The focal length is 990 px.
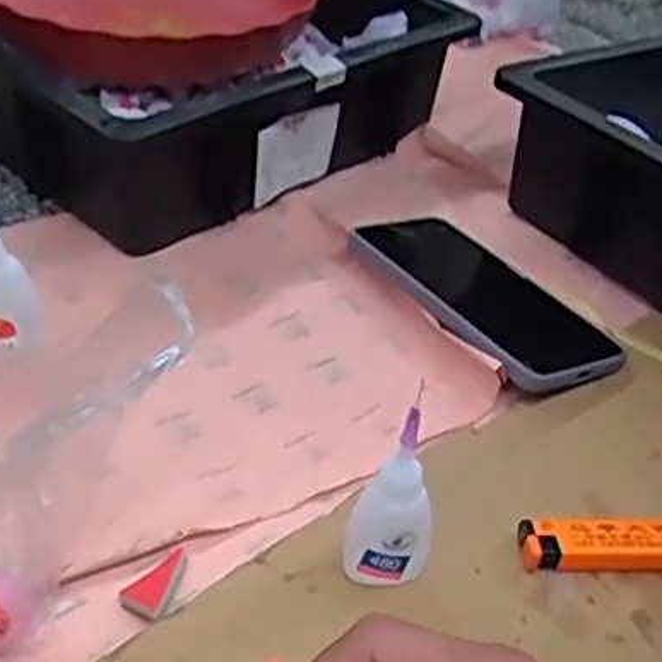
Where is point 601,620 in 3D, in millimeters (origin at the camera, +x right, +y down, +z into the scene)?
(113, 121, 406)

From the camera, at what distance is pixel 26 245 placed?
23.01 inches

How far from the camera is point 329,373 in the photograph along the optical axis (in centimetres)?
52.2

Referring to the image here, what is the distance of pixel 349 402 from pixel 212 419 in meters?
0.070

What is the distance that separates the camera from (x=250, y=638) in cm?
38.0

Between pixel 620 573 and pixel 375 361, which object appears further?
pixel 375 361

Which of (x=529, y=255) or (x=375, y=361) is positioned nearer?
(x=375, y=361)

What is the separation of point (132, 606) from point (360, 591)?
93mm

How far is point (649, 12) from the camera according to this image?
3.432 ft

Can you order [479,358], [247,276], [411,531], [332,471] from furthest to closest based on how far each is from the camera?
1. [247,276]
2. [479,358]
3. [332,471]
4. [411,531]

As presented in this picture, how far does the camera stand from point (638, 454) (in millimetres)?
488

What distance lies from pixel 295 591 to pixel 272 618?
0.055 feet

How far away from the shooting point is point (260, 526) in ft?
1.420

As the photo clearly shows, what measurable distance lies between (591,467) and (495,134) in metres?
0.351

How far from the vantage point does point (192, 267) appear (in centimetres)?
58.3

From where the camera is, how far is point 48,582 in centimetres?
37.9

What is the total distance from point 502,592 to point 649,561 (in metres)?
0.068

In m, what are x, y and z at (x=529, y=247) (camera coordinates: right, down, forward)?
(0.126, -0.053, 0.635)

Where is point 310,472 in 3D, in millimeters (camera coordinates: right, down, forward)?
(-10, 67, 461)

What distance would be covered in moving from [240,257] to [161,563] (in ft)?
0.791

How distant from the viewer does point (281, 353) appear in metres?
0.533

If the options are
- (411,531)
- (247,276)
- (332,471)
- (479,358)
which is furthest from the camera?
(247,276)
